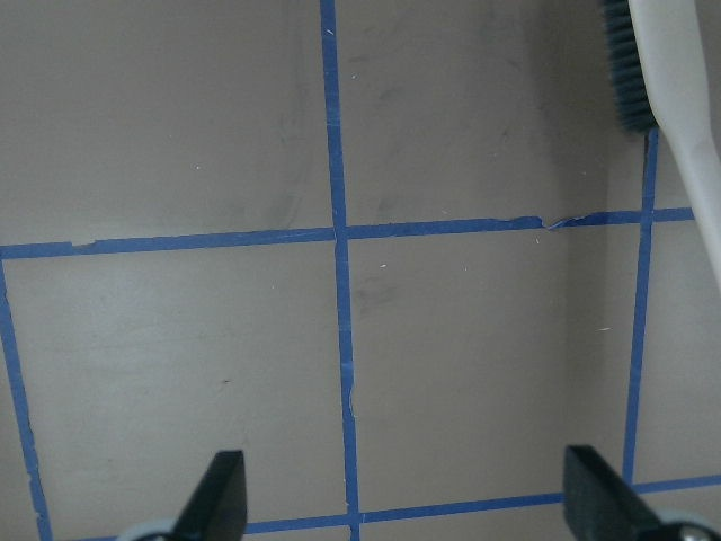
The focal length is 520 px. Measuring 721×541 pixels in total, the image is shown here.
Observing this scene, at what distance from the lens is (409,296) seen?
1.315 feet

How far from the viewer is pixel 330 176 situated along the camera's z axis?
376 millimetres

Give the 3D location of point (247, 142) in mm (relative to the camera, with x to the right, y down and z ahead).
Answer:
(-84, -88, 366)

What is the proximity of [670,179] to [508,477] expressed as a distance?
0.274 metres

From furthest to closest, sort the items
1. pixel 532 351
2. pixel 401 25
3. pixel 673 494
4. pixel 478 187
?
pixel 673 494 > pixel 532 351 > pixel 478 187 > pixel 401 25

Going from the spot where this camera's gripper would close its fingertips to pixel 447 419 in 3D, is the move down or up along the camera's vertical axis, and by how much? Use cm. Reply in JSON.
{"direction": "down", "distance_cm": 6.5}

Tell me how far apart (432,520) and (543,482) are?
10.1 cm

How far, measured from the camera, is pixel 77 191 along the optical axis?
1.189 feet

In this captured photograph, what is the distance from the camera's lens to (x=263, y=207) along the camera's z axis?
37.7 centimetres

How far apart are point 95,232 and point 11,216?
0.056 m

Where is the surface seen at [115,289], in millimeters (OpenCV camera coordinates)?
(-183, 16, 379)

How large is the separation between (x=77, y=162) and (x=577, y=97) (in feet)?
1.176

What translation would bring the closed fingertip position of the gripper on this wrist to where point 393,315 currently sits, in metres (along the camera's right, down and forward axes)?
(0.010, -0.023, 0.243)

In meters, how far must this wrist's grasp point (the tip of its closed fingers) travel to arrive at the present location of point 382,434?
0.274

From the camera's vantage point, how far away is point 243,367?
400mm

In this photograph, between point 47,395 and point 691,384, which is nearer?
point 47,395

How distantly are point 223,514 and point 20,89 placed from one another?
13.68 inches

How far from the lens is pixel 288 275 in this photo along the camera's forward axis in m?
0.389

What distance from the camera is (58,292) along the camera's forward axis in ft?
1.232

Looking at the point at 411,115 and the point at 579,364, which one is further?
the point at 579,364

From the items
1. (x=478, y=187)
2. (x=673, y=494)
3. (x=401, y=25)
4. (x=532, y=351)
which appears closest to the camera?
(x=401, y=25)

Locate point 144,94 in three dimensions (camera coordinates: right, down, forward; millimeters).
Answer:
(-151, -118, 353)

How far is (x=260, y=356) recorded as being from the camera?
40.0 cm

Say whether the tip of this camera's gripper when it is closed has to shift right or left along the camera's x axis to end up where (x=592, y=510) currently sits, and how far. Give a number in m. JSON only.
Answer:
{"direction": "right", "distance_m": 0.044}

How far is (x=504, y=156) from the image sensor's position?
38.5cm

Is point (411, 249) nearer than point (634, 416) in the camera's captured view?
Yes

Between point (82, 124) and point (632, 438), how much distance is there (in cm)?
49.5
